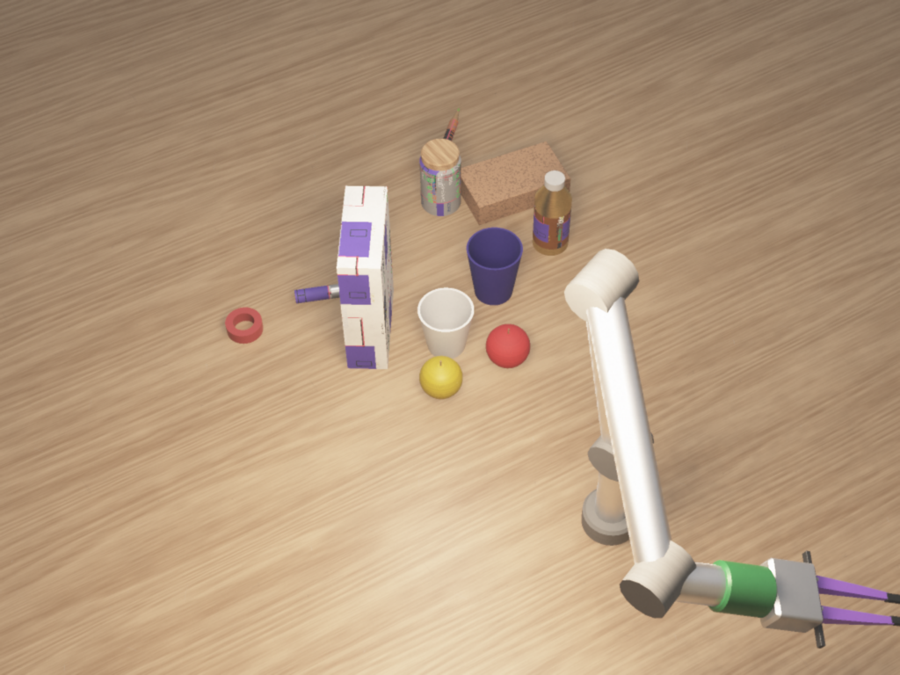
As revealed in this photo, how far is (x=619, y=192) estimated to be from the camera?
232.9cm

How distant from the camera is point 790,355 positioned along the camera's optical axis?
2126mm

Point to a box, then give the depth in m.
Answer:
(508,182), 2.285 m

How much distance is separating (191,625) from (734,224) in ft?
3.42

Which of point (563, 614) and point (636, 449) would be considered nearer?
point (636, 449)

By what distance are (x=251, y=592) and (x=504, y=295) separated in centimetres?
59.3

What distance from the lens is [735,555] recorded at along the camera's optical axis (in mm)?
1925

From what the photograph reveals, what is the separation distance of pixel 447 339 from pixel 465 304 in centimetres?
6.4

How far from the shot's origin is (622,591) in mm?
1550

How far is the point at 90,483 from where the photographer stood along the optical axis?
6.566 ft

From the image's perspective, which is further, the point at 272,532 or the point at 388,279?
the point at 388,279

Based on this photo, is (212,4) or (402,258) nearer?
(402,258)

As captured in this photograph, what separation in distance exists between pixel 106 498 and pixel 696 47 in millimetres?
1288

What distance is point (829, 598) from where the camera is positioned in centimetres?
188.5

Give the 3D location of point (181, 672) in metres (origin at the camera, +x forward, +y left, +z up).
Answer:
(1.829, 0.340, -0.424)

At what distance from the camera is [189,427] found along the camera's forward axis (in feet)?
6.75

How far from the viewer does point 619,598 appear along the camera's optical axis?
188.7cm

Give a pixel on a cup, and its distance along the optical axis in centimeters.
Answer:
(494,264), 220.1 centimeters

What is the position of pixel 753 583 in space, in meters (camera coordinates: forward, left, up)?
(1.556, -0.327, -0.264)
